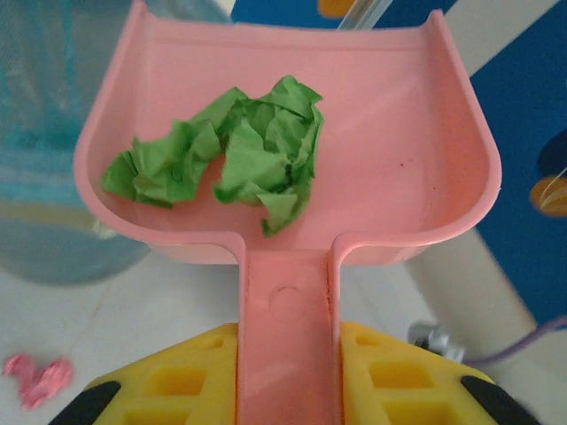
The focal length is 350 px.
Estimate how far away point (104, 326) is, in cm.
40.6
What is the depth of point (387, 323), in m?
0.598
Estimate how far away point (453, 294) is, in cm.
68.1
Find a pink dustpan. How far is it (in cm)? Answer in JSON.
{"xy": [408, 170], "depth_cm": 14.4}
